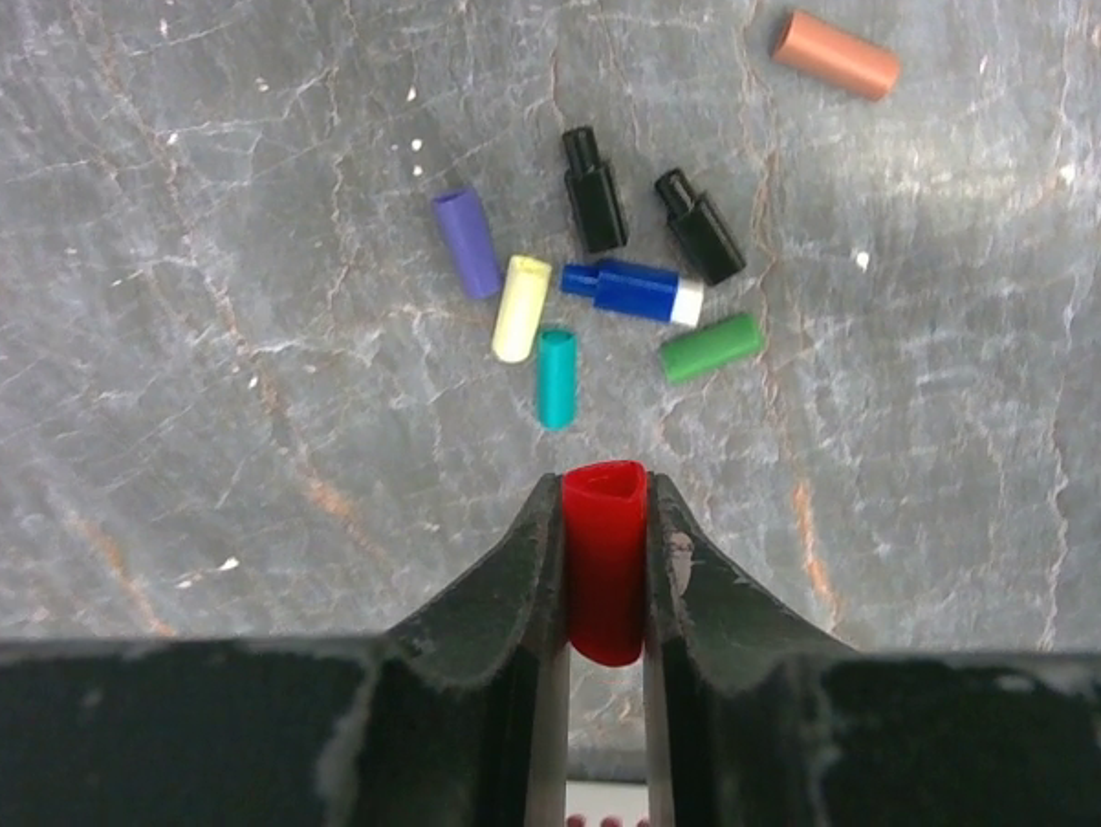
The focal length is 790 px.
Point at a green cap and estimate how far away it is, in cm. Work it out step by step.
Location: (722, 341)
Endpoints: (664, 366), (760, 328)
Apparent size = √((760 - 664)² + (366 - 328)²) = 103 px
Real size ≈ 3.1 cm
Depth = focal length · real size / apparent size = 790 · 3.1 / 103 = 23.8 cm
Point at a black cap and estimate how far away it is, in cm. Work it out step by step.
Location: (706, 244)
Endpoints: (665, 175), (726, 277)
Apparent size = √((726 - 665)² + (277 - 175)²) = 119 px
Real size ≈ 3.3 cm
Depth = focal length · real size / apparent size = 790 · 3.3 / 119 = 21.9 cm
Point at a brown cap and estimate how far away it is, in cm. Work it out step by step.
Location: (819, 48)
Endpoints: (780, 32), (894, 83)
Apparent size = √((894 - 780)² + (83 - 32)²) = 125 px
Real size ≈ 3.2 cm
Depth = focal length · real size / apparent size = 790 · 3.2 / 125 = 20.2 cm
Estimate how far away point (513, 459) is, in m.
0.273
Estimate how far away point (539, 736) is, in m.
0.073
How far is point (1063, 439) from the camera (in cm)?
25.4
